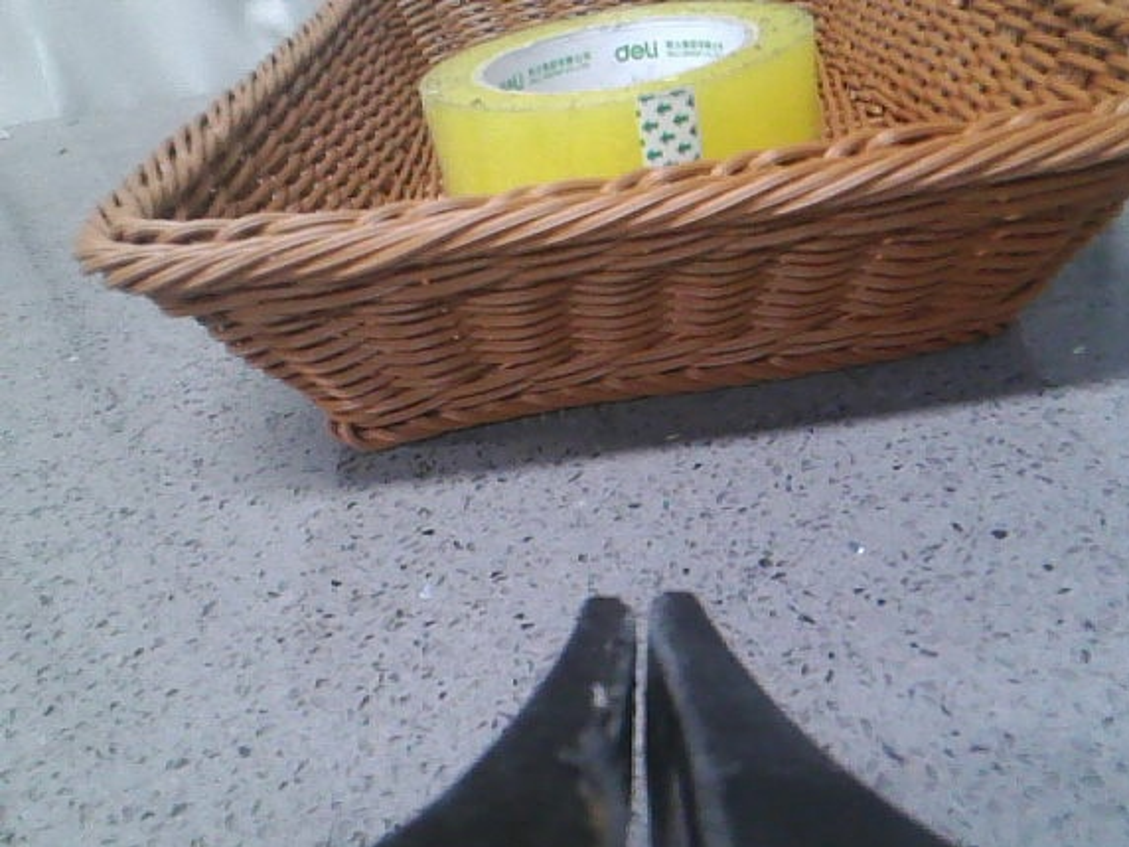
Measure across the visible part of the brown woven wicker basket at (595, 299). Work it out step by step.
Physical span ~ 21.7 cm
Edges: (87, 224), (1104, 224)
Apparent span = 1104 - 87 = 1017 px
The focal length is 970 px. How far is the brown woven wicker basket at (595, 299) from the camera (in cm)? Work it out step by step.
Distance from the camera = focal length * physical span / apparent span = 970 * 21.7 / 1017 = 20.7 cm
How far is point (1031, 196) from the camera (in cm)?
19.4
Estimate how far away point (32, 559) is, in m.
0.227
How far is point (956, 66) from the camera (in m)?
0.302
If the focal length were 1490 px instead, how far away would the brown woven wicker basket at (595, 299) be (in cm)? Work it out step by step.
Distance from the camera = focal length * physical span / apparent span = 1490 * 21.7 / 1017 = 31.8 cm
